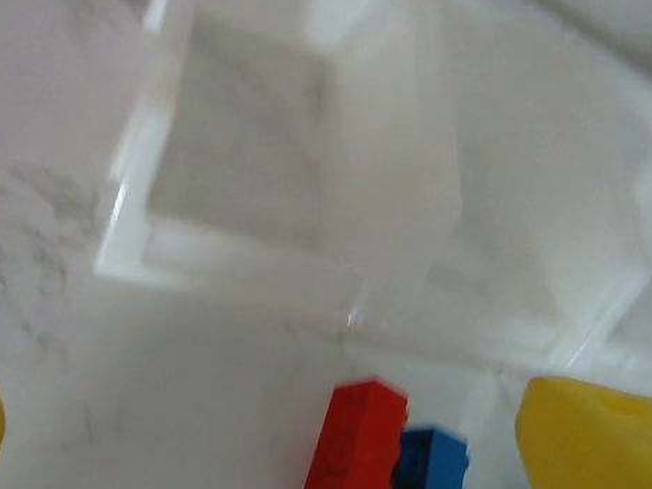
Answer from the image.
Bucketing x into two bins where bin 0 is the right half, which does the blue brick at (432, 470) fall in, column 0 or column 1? Column 0
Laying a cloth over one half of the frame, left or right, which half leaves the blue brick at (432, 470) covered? Right
